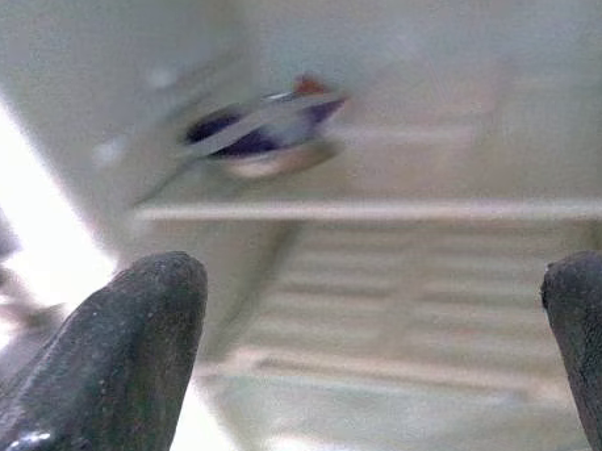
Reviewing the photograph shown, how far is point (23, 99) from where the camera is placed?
0.35 meters

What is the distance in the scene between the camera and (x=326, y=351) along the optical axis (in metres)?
0.47

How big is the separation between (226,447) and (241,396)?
69mm

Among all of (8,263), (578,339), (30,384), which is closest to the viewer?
(30,384)

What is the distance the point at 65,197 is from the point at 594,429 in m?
0.37

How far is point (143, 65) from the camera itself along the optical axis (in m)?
0.44

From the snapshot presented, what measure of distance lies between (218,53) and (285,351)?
0.29m

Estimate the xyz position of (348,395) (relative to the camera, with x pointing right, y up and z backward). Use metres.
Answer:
(0.043, -0.154, -0.472)

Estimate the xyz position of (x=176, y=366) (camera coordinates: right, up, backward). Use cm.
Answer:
(-2.0, -2.3, -8.6)

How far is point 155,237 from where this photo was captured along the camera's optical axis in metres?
0.45

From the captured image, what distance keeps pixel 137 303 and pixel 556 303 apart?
72 millimetres

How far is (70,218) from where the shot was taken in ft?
1.26

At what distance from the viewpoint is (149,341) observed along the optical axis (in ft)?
0.24

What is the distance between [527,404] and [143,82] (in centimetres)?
39.4

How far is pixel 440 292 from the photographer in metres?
0.49

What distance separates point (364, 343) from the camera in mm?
461

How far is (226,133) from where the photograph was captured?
45.0cm

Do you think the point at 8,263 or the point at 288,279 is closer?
the point at 8,263

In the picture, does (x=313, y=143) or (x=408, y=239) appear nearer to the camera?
(x=313, y=143)

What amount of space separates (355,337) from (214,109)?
253 mm

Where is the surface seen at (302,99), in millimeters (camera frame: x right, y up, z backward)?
(2, 107, -455)

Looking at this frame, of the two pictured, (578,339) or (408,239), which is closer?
(578,339)

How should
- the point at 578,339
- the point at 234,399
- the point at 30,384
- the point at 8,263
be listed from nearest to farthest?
the point at 30,384
the point at 578,339
the point at 8,263
the point at 234,399
